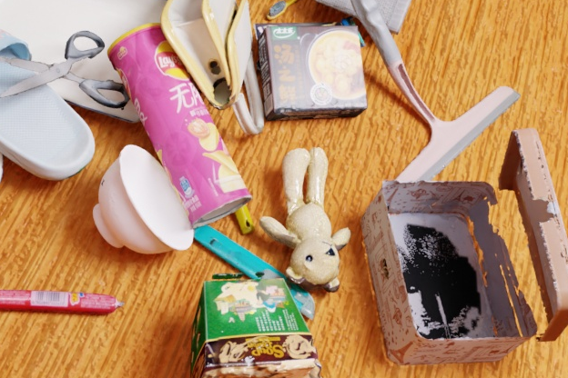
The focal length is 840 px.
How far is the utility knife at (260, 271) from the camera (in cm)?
85.5
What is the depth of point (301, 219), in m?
0.835
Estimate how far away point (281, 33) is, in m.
1.004
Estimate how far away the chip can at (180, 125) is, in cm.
87.0
